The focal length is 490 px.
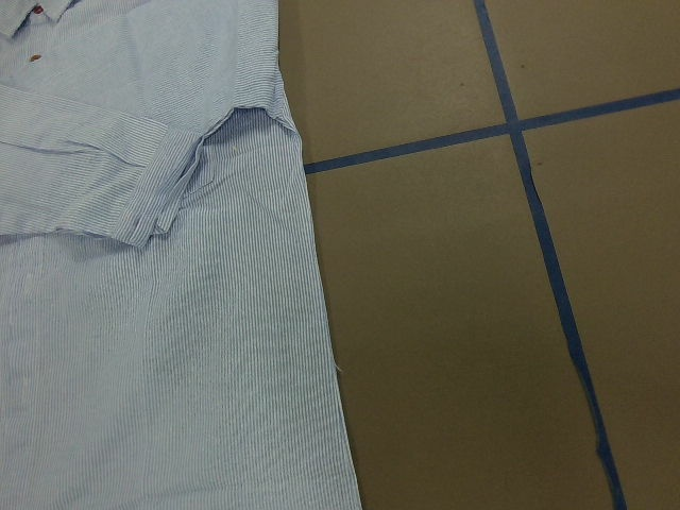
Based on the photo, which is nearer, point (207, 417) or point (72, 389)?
point (207, 417)

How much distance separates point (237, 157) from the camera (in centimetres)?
44.6

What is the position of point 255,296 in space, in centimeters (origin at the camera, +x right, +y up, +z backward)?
(-7.0, -3.6, -40.4)

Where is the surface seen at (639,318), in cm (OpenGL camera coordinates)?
(21.4, -4.7, -35.2)

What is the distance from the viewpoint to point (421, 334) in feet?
1.228

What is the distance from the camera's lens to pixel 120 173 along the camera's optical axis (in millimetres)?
455

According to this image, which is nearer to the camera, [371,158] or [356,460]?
[356,460]

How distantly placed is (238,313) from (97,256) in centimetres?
14.6

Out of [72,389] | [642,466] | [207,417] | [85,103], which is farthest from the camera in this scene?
[85,103]

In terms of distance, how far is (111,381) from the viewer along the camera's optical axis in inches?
15.70

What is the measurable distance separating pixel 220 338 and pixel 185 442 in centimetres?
8.2

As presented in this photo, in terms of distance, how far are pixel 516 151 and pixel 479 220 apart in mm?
68

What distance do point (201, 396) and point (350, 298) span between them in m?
0.139

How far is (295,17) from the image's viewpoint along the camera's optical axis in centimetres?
48.9

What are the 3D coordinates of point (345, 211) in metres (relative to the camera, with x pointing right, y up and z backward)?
(0.004, 0.035, -0.415)

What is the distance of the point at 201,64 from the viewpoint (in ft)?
1.607

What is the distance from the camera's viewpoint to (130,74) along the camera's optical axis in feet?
1.641

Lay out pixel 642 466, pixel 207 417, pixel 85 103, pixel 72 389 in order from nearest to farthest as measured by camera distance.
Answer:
pixel 642 466 → pixel 207 417 → pixel 72 389 → pixel 85 103

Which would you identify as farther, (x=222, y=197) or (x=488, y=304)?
(x=222, y=197)

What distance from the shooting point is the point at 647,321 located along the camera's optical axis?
0.351 meters

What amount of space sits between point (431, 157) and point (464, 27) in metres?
0.136

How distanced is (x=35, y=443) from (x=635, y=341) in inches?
18.37

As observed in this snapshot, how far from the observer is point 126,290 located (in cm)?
42.2
